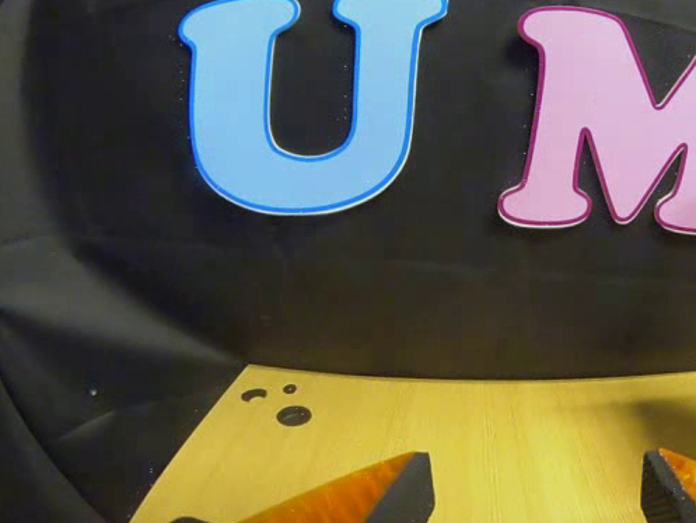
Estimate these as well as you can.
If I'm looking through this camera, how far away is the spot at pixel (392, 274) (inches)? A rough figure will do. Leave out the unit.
23
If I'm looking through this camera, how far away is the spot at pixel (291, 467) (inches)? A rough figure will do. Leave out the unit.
22
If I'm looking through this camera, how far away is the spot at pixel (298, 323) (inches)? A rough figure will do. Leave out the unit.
26
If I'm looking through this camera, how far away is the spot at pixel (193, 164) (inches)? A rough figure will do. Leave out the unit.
22
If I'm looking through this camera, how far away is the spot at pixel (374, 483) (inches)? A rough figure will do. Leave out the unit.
5
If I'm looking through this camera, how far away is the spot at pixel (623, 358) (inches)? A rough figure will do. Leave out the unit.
22
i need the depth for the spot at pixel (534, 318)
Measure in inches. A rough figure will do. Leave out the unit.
22
